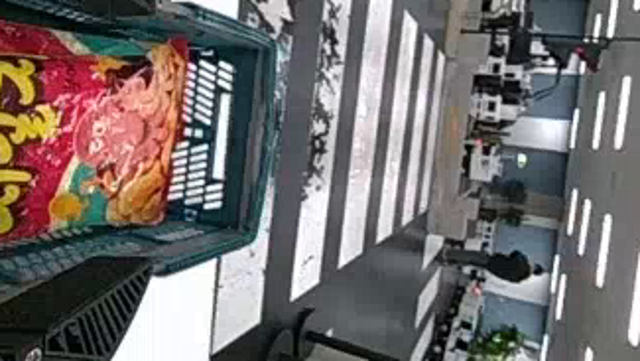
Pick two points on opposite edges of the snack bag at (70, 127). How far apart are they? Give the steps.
Real span ≈ 13.7 cm
Endpoints: (69, 226), (71, 35)
Apparent span = sqrt((71 - 69)^2 + (226 - 35)^2) = 191 px
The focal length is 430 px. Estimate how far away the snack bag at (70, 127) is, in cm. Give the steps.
Distance from the camera = focal length * real span / apparent span = 430 * 13.7 / 191 = 30.8 cm
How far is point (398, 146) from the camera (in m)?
4.40
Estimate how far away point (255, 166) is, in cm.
41.3
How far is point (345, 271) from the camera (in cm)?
341.2
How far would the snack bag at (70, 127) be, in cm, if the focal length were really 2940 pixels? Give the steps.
Distance from the camera = focal length * real span / apparent span = 2940 * 13.7 / 191 = 210.9 cm
